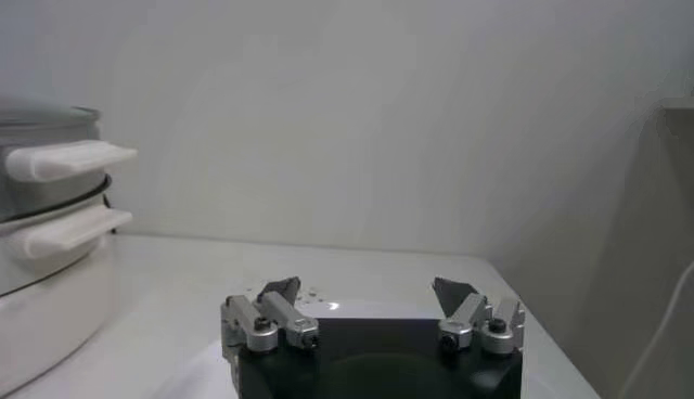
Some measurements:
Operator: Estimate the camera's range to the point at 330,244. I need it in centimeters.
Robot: ~61.1 centimetres
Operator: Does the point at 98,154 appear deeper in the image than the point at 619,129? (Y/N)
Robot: N
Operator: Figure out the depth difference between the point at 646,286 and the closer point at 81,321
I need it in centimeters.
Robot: ~28.9 centimetres
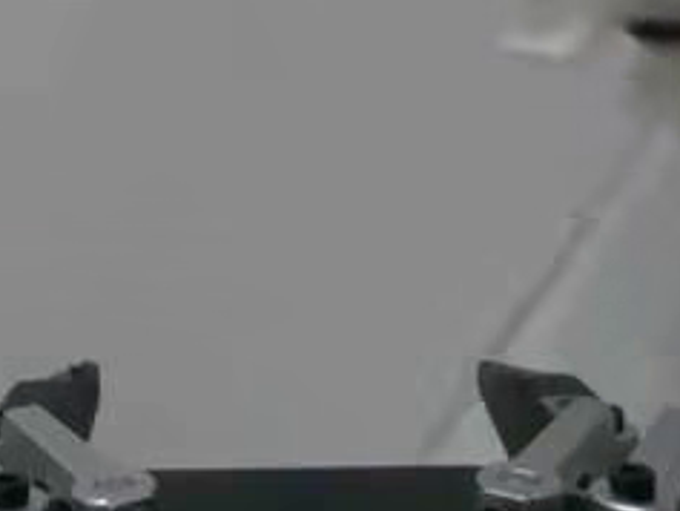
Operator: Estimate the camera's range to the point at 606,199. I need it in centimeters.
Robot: ~70.4 centimetres
